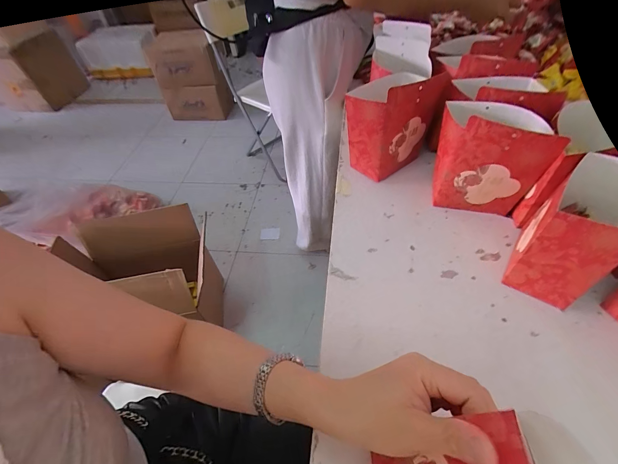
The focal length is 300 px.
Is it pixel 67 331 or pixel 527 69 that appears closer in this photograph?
pixel 67 331

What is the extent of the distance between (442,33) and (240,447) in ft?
3.514

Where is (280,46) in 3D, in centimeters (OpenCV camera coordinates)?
(-6.5, -42.4, 68.5)

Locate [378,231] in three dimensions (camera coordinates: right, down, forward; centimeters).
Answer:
(10.0, -0.1, 42.8)

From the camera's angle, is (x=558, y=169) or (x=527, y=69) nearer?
(x=558, y=169)

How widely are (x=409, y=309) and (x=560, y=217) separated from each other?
17.2cm

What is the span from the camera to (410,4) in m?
0.663

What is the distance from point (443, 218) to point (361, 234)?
0.411 feet

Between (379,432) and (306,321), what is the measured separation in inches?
36.53

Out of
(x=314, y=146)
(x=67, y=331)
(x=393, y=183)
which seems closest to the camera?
(x=67, y=331)

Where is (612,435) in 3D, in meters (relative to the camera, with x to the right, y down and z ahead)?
(0.267, 0.179, 0.263)

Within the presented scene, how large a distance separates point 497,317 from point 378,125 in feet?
0.942

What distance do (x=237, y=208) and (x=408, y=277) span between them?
1224mm

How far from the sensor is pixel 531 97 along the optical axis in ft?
1.197

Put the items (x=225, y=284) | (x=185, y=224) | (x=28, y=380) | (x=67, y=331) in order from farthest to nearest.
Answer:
(x=225, y=284), (x=185, y=224), (x=67, y=331), (x=28, y=380)

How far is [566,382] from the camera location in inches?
11.49

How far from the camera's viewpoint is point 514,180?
371 mm

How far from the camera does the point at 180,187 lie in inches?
61.26

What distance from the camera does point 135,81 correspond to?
2.183 m

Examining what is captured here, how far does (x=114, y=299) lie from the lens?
25.1 cm

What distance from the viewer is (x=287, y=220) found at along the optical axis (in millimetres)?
1414

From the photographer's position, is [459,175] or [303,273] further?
[303,273]

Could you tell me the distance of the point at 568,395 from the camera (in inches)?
11.19
